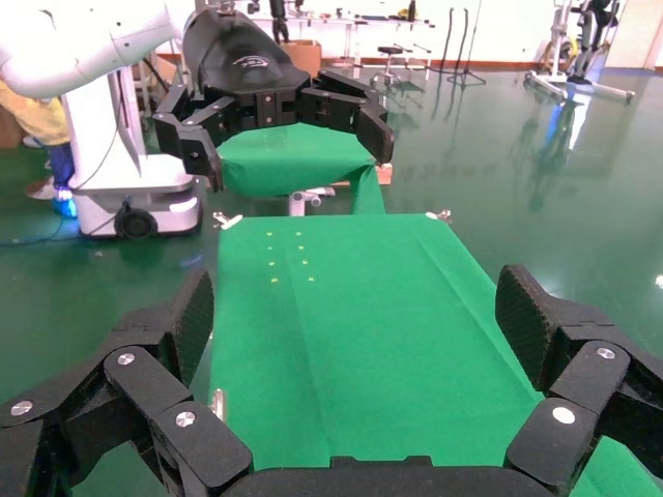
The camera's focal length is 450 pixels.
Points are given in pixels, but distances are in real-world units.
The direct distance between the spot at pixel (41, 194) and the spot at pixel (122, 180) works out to 3.4 ft.
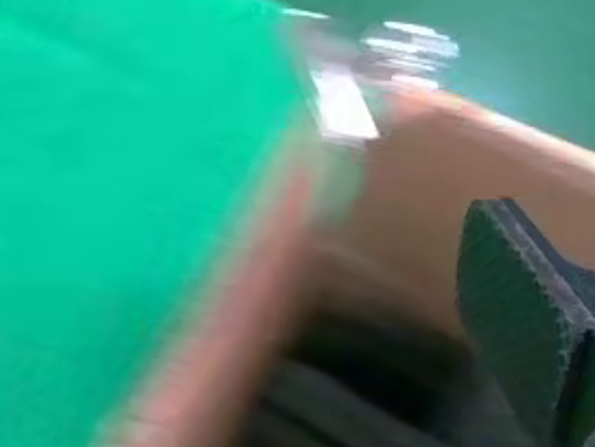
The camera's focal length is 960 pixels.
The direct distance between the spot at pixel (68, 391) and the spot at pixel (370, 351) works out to 0.5 ft.
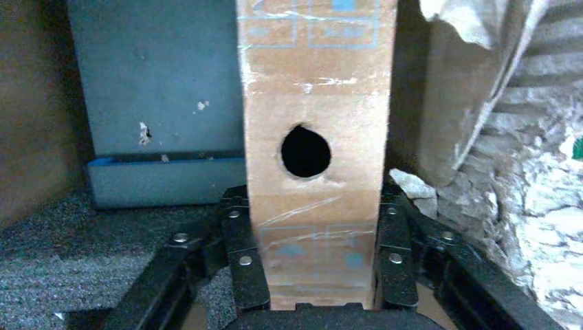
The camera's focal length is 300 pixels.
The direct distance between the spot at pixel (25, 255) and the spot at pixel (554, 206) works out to 0.9 ft.
